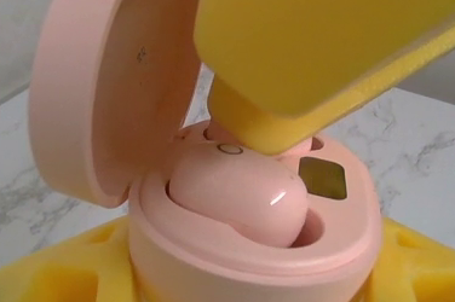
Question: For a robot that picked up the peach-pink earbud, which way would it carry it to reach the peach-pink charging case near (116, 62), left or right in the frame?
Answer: Left

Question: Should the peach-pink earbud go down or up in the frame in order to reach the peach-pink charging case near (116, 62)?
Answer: Up

